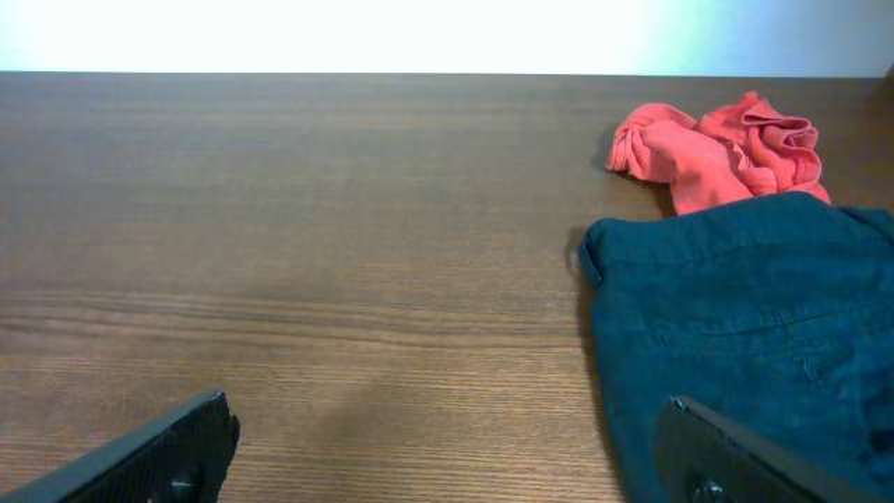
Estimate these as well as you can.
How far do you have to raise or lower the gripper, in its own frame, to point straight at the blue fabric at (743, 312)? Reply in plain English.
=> Go 8 cm down.
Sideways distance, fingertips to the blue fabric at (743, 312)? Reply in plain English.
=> 19 cm to the right, roughly.
